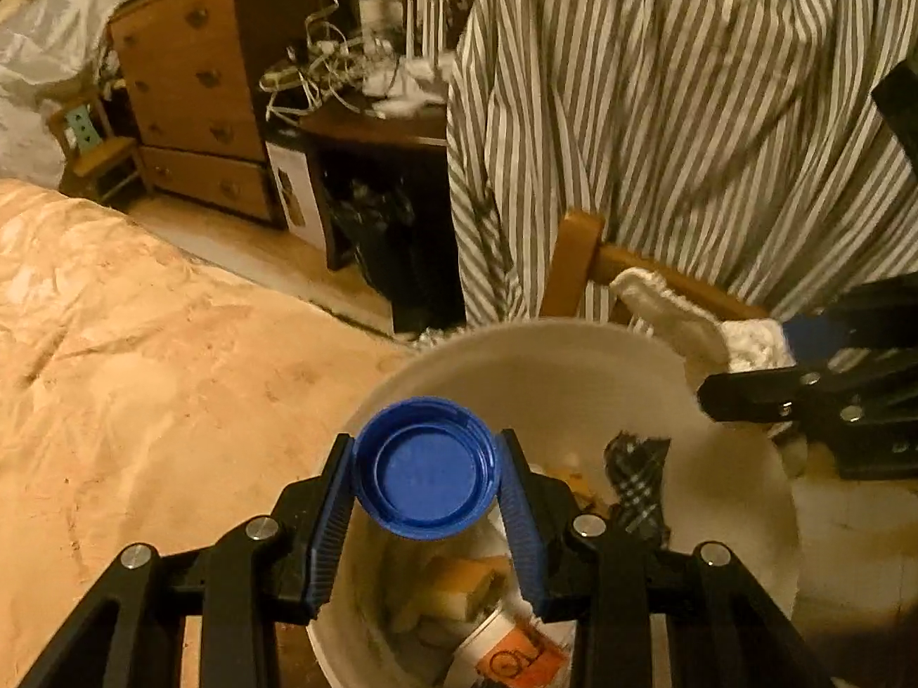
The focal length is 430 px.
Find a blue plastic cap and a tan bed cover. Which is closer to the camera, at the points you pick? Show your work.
Blue plastic cap: at (424, 466), depth ≈ 11.6 cm
Tan bed cover: at (107, 371), depth ≈ 25.6 cm
Depths: 11.6 < 25.6
Closer to the camera: blue plastic cap
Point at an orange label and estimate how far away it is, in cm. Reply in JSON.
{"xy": [508, 652], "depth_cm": 24.5}
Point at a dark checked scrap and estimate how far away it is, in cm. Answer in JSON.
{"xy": [638, 476], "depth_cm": 27.4}
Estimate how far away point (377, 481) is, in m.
0.113
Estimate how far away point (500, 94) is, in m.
0.586
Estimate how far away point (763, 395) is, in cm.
11.3
